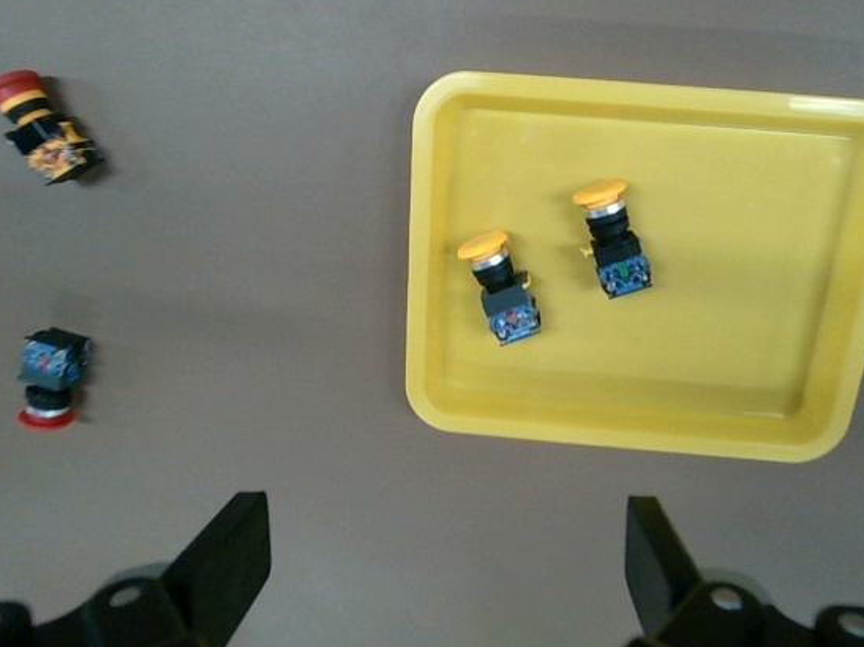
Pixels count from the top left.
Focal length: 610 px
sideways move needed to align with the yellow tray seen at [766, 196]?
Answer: Measured left/right from the fingertips, the yellow tray seen at [766, 196] sits 20.8 centimetres right.
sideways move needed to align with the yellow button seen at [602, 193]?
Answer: Measured left/right from the fingertips, the yellow button seen at [602, 193] sits 8.5 centimetres right.
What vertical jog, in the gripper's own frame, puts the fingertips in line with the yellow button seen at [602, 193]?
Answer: The up/down move of the end effector in its own frame that lines it up with the yellow button seen at [602, 193] is 9.5 centimetres up.
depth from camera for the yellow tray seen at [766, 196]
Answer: The yellow tray seen at [766, 196] lies at roughly 43.6 centimetres from the camera.
